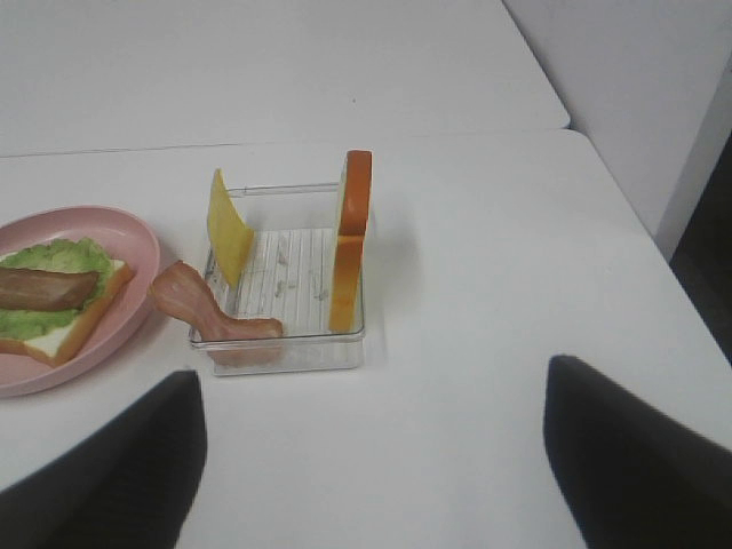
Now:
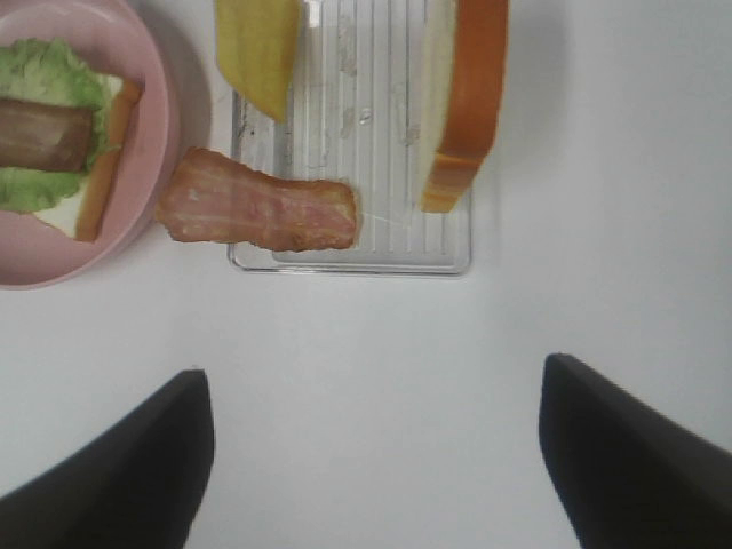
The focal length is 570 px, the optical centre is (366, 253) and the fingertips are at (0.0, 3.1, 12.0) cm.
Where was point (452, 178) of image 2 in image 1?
[348, 260]
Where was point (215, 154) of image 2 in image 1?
[193, 271]
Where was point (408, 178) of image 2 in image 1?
[321, 318]
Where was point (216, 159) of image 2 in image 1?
[193, 274]
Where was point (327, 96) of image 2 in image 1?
[267, 276]
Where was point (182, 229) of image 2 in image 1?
[163, 304]
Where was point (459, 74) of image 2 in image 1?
[347, 196]
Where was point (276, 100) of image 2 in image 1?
[232, 272]
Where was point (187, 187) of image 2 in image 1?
[172, 280]
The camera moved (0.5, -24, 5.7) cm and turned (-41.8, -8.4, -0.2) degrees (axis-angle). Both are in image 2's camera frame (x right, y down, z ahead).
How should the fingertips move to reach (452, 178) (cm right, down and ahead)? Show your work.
Match in image 1: (348, 260)
Lens distortion: small
Corrected for the turn = (348, 260) rotated by (41.8, 8.4, 0.2) degrees = (445, -247)
Shift in y = -247 - 178 = -425 px
Pixels from centre = -247 - 253 = -500 px
Depth = (focal length * move down - pixels from centre * move ahead) / shift = (570 * (-24) - (-500) * 5.7) / (-425) = (-13680 - (-2850)) / (-425) = -10830 / (-425) = 25.5 cm
Right of the camera = (x - centre x) * depth / focal length = (452 - 366) * 25.5 / 570 = 3.8 cm
Down from the camera = (y - centre y) * depth / focal length = (178 - 253) * 25.5 / 570 = -3.4 cm
Offset = (right, down, depth) - fingertips = (3.8, -3.4, 25.5) - (0.0, 3.1, 12.0) = (3.8, -6.5, 13.5) cm
Would the fingertips close on that exact spot? no
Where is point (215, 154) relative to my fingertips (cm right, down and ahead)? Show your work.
Match in image 1: (193, 271)
Lens distortion: small
Corrected for the turn = (193, 271) rotated by (41.8, 8.4, 0.2) degrees = (249, -217)
Shift in y = -217 - 154 = -371 px
Pixels from centre = -217 - 253 = -470 px
Depth = (focal length * move down - pixels from centre * move ahead) / shift = (570 * (-24) - (-470) * 5.7) / (-371) = (-13680 - (-2679)) / (-371) = -11001 / (-371) = 29.7 cm
Right of the camera = (x - centre x) * depth / focal length = (215 - 366) * 29.7 / 570 = -7.9 cm
Down from the camera = (y - centre y) * depth / focal length = (154 - 253) * 29.7 / 570 = -5.2 cm
Offset = (right, down, depth) - fingertips = (-7.9, -5.2, 29.7) - (0.0, 3.1, 12.0) = (-7.9, -8.3, 17.7) cm
Would the fingertips close on that exact spot? no
